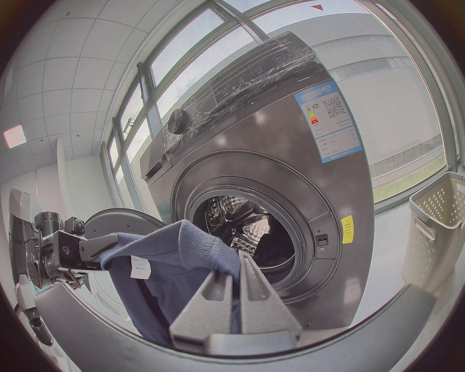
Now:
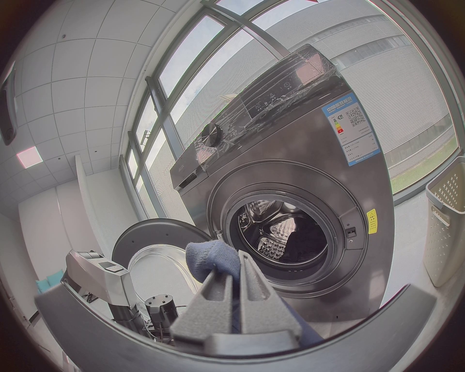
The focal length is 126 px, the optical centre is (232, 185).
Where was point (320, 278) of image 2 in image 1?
[287, 286]
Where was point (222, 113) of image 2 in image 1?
[191, 98]
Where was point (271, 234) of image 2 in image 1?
[243, 234]
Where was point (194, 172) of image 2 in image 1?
[159, 161]
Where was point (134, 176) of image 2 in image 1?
[114, 166]
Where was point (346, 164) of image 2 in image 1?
[319, 160]
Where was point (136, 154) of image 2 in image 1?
[118, 142]
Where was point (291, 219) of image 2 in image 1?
[265, 220]
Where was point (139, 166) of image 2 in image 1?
[120, 155]
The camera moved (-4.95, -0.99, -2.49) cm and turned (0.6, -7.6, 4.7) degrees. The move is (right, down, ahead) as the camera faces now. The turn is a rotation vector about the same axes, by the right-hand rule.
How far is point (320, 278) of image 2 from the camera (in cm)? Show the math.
In image 1: (287, 286)
Lens distortion: too large to triangulate
Estimated depth ≈ 24.6 cm
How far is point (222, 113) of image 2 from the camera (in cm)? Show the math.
In image 1: (191, 98)
Lens distortion: too large to triangulate
Estimated depth ≈ 27.1 cm
